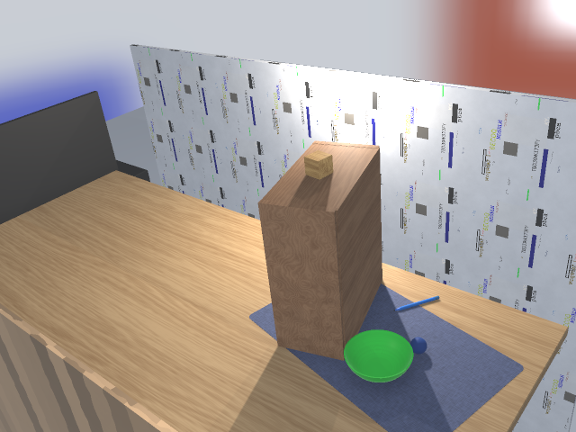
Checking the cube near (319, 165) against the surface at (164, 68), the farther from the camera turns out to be the surface at (164, 68).
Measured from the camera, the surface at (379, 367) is 1.35 meters away.
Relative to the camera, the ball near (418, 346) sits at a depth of 1.36 meters.
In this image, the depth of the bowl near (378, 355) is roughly 1.38 meters.
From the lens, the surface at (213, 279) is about 1.73 meters away.
